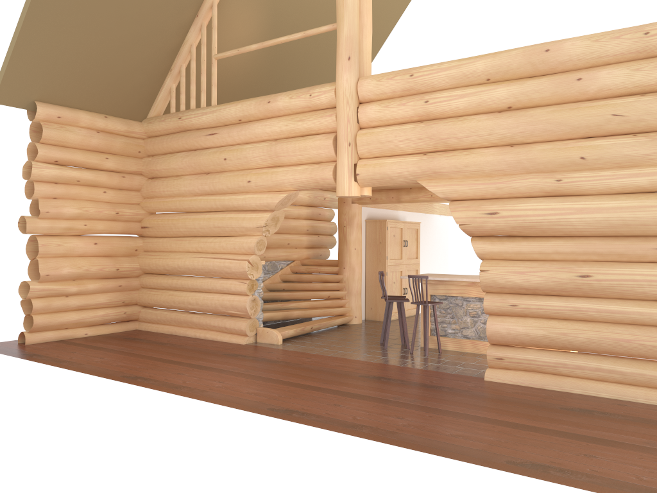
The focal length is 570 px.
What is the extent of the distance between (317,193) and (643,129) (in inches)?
326

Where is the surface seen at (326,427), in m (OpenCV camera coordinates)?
(-0.02, 1.81, 5.69)

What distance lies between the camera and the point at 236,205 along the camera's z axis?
10524 millimetres

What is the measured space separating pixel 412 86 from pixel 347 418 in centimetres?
501

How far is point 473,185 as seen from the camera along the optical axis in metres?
7.91

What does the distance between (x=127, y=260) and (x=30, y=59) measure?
4.19 metres

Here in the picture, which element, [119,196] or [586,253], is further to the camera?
[119,196]

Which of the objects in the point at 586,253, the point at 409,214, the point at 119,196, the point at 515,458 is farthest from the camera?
the point at 409,214

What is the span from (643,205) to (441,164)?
2638 millimetres

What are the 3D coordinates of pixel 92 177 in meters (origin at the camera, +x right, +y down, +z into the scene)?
(-4.58, -1.34, 11.03)

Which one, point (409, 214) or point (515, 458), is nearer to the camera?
point (515, 458)

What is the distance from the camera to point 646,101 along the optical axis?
6.71 m

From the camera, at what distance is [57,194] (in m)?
10.6

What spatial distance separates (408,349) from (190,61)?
7.06m

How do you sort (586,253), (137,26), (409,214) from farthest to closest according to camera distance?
(409,214) → (137,26) → (586,253)

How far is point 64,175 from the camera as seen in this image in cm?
1058

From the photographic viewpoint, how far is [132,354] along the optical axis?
30.8ft

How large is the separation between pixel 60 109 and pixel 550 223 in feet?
28.7

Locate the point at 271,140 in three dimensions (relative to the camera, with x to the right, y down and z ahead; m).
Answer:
(-1.01, -1.88, 10.14)

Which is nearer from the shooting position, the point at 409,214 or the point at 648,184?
the point at 648,184

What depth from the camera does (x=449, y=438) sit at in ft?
17.8

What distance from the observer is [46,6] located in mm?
9290

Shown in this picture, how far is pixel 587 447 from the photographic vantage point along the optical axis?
17.0ft
